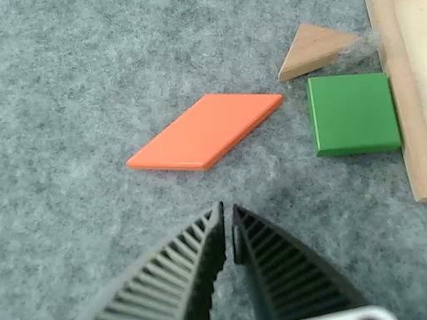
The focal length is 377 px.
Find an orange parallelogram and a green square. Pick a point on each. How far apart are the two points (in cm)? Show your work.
Orange parallelogram: at (206, 132), depth ~ 15.7 cm
Green square: at (354, 113), depth ~ 15.4 cm
Difference across the image ~ 6.1 cm
Depth difference = 15.7 - 15.4 = 0.3 cm
Total distance = sqrt(difference across the image**2 + depth difference**2) = sqrt(6.1**2 + 0.3**2) = 6.1 cm
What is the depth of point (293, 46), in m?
0.172
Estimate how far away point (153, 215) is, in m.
0.153
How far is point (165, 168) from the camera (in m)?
0.154
